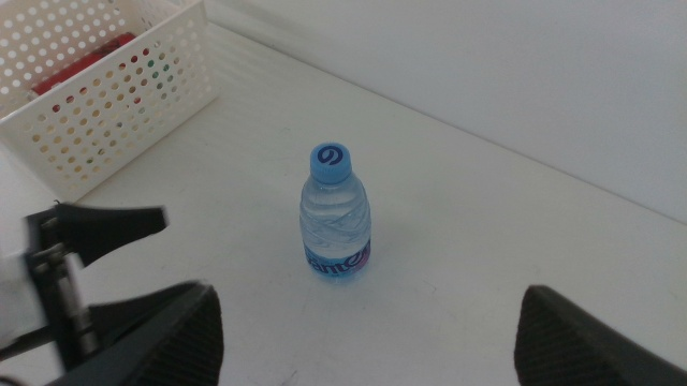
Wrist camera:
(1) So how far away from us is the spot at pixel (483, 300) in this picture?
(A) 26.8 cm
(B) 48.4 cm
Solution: B
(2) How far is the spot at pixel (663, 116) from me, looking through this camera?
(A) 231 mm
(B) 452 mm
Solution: B
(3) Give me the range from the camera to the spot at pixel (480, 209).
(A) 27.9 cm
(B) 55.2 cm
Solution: B
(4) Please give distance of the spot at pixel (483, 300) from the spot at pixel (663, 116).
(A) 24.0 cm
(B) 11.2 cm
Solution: A
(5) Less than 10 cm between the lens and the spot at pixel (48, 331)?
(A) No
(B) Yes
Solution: A
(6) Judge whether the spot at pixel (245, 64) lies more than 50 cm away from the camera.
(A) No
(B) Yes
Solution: B
